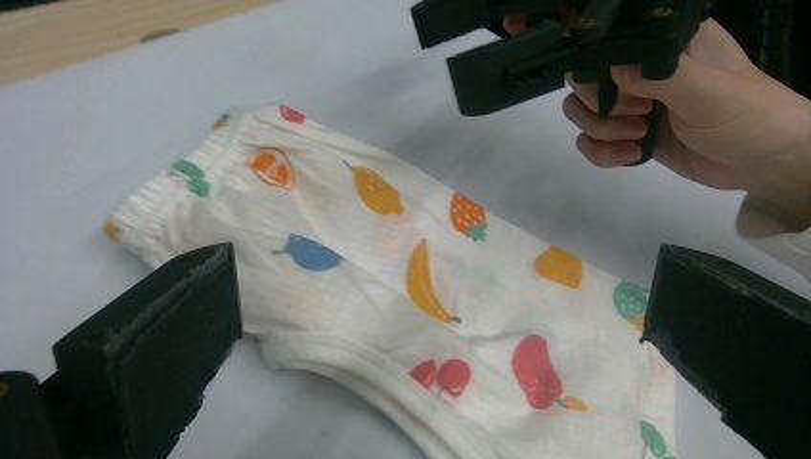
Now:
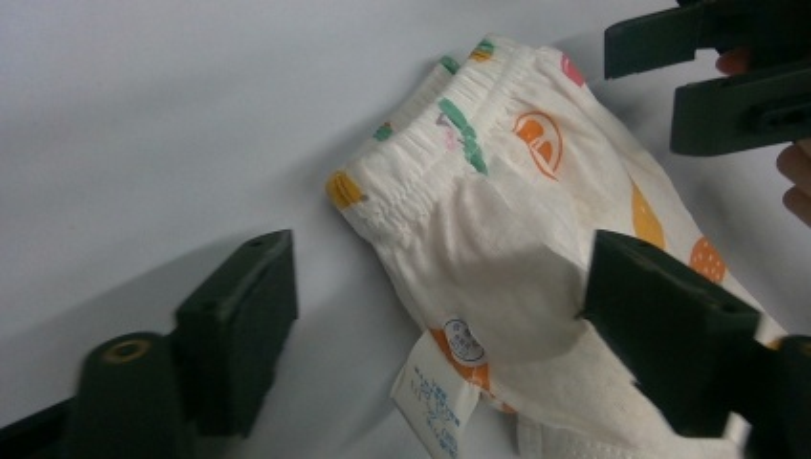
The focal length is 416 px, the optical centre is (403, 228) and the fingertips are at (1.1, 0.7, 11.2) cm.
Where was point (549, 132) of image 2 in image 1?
[280, 158]
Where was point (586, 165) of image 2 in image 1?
[308, 170]
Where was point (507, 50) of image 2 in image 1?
[235, 116]
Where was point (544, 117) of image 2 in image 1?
[272, 149]
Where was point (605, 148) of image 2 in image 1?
[321, 155]
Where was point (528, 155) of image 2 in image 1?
[255, 177]
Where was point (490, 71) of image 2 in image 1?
[224, 133]
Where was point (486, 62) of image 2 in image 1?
[222, 127]
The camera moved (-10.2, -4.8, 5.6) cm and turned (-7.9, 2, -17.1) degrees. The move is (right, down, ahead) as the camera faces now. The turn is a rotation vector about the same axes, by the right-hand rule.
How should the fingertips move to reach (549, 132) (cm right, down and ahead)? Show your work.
In image 1: (280, 158)
Lens distortion: small
Without the rotation = (280, 158) rotated by (7.9, -2, 17.1) degrees = (295, 59)
Disparity in x = 295 − 549 = -254 px
Pixels from centre = 295 − 403 = -108 px
Depth = (focal length × move right − pixels from centre × move ahead) ÷ disparity = (416 × (-10.2) − (-108) × 5.6) ÷ (-254) = (-4243.2 − (-604.8)) ÷ (-254) = -3638.4 ÷ (-254) = 14.3 cm
Right of the camera = (x − centre x) × depth ÷ focal length = (549 − 403) × 14.3 ÷ 416 = 5.0 cm
Down from the camera = (y − centre y) × depth ÷ focal length = (132 − 228) × 14.3 ÷ 416 = -3.3 cm
Offset = (right, down, depth) − fingertips = (5.0, -3.3, 14.3) − (1.1, 0.7, 11.2) = (3.9, -4.0, 3.1) cm
Is that point where the fingertips would close? no
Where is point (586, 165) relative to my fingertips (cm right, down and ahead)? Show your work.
In image 1: (308, 170)
Lens distortion: small
Without the rotation = (308, 170) rotated by (7.9, -2, 17.1) degrees = (320, 81)
Disparity in x = 320 − 586 = -266 px
Pixels from centre = 320 − 403 = -83 px
Depth = (focal length × move right − pixels from centre × move ahead) ÷ disparity = (416 × (-10.2) − (-83) × 5.6) ÷ (-266) = (-4243.2 − (-464.8)) ÷ (-266) = -3778.4 ÷ (-266) = 14.2 cm
Right of the camera = (x − centre x) × depth ÷ focal length = (586 − 403) × 14.2 ÷ 416 = 6.2 cm
Down from the camera = (y − centre y) × depth ÷ focal length = (165 − 228) × 14.2 ÷ 416 = -2.2 cm
Offset = (right, down, depth) − fingertips = (6.2, -2.2, 14.2) − (1.1, 0.7, 11.2) = (5.1, -2.9, 3.0) cm
Is that point where the fingertips would close? no
